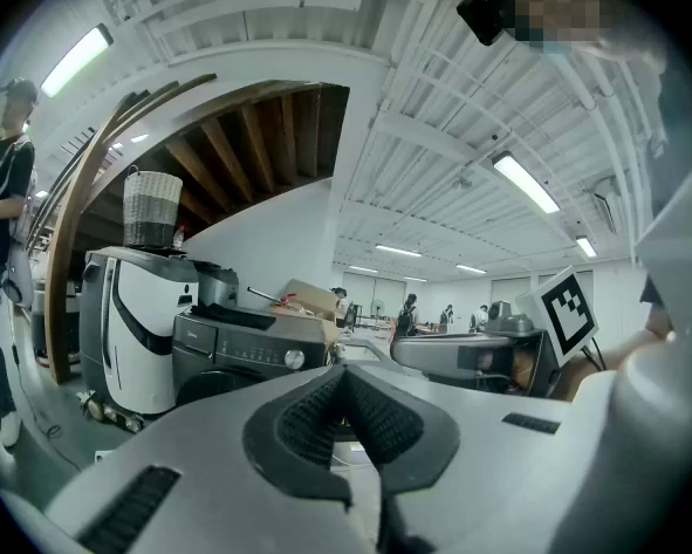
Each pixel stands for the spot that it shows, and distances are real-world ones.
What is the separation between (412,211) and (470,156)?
1581mm

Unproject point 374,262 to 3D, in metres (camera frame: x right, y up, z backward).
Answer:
(0.873, 0.437, -5.447)

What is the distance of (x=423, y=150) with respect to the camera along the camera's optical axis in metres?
1.525

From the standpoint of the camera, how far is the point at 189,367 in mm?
480

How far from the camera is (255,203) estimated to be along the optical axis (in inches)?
72.83

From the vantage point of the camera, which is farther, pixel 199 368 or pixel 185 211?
pixel 185 211

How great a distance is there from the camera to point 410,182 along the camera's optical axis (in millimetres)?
2117

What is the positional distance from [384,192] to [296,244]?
1526 mm

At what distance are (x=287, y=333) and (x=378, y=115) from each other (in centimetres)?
155.6

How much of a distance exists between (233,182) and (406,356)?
197.0 cm

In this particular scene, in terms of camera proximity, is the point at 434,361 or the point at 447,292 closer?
the point at 434,361

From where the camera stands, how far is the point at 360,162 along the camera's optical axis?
1607mm

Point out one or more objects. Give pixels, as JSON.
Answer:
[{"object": "white ribbed ceiling", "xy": [437, 115]}]

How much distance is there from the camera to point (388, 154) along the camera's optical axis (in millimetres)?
1707

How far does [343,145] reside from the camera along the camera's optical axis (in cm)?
140.0

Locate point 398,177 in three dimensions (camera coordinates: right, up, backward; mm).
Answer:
(686, 1290, -2074)

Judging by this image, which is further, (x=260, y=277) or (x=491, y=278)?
(x=491, y=278)

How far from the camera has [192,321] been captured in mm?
502
